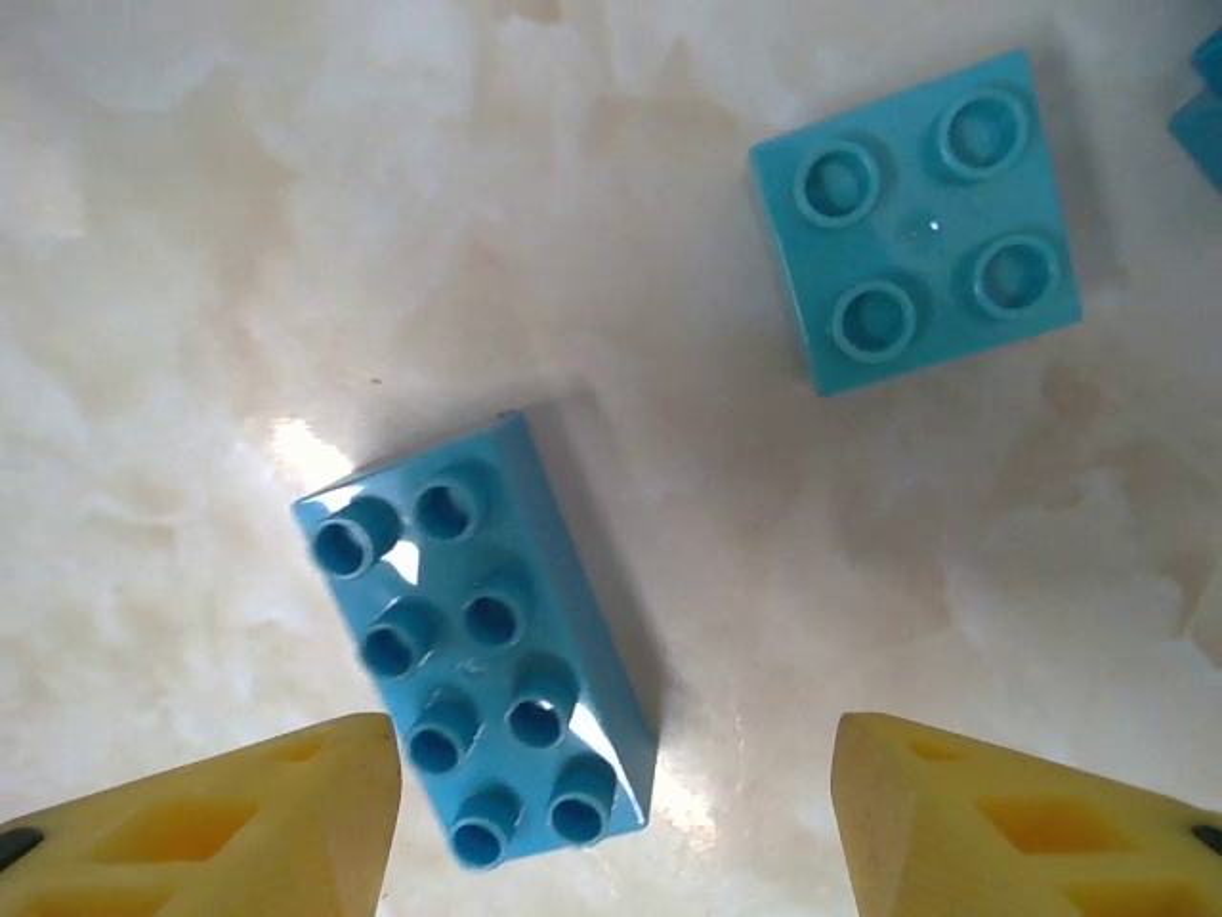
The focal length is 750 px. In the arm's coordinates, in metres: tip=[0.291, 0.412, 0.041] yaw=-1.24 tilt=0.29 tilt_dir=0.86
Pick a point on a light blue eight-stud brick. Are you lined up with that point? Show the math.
Light blue eight-stud brick: pixel (480, 640)
Going straight down, the gripper lands at: (643, 641)
Offset right in the image ≈ -0.020 m
Offset up in the image ≈ 0.009 m
Image right, in the arm's axes = (cos(yaw), sin(yaw)) = (cos(-1.24), sin(-1.24)) = (0.325, -0.946)
Image up, in the arm's axes = (-sin(yaw), cos(yaw)) = (0.946, 0.325)
Move = offset right × image right + offset up × image up = -0.020 × (0.325, -0.946) + 0.009 × (0.946, 0.325) = (0.002, 0.022) m
Goal = tip + move = (0.291, 0.412) + (0.002, 0.022) = (0.293, 0.434) m
Length of the move = √(0.002² + 0.022²) = 0.022 m
Lined up (within 0.02 m)? 0.022 ≥ 0.02, so no
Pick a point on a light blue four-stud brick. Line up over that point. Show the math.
Light blue four-stud brick: pixel (917, 218)
Going straight down, the gripper lands at: (643, 641)
Offset right in the image ≈ 0.034 m
Offset up in the image ≈ 0.065 m
Image right, in the arm's axes = (cos(yaw), sin(yaw)) = (cos(-1.24), sin(-1.24)) = (0.325, -0.946)
Image up, in the arm's axes = (-sin(yaw), cos(yaw)) = (0.946, 0.325)
Move = offset right × image right + offset up × image up = 0.034 × (0.325, -0.946) + 0.065 × (0.946, 0.325) = (0.073, -0.011) m
Goal = tip + move = (0.291, 0.412) + (0.073, -0.011) = (0.364, 0.401) m
Length of the move = √(0.073² + (-0.011)²) = 0.074 m
Lined up to begin with (within 0.02 m)? 0.074 ≥ 0.02, so no
